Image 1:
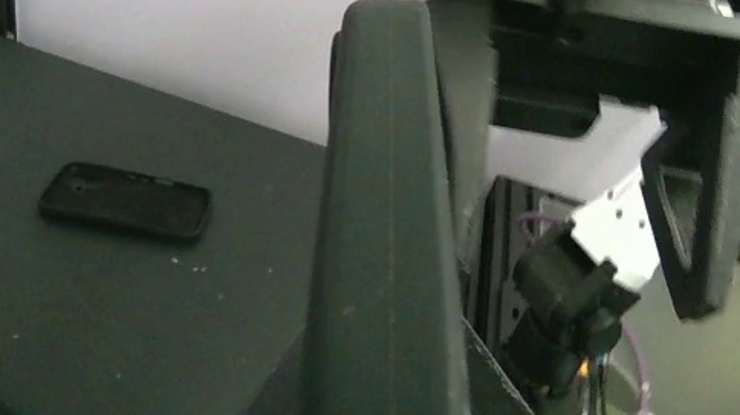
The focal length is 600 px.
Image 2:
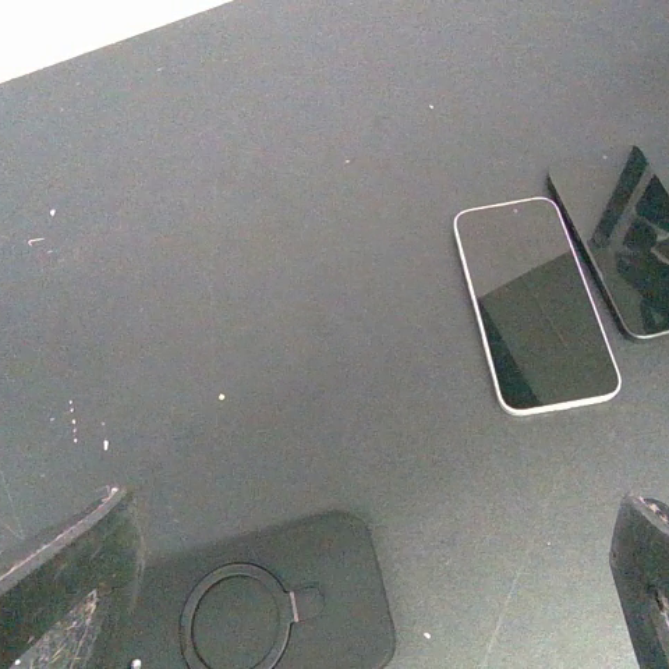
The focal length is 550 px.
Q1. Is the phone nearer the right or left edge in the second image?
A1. Right

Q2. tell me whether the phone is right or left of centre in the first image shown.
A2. Left

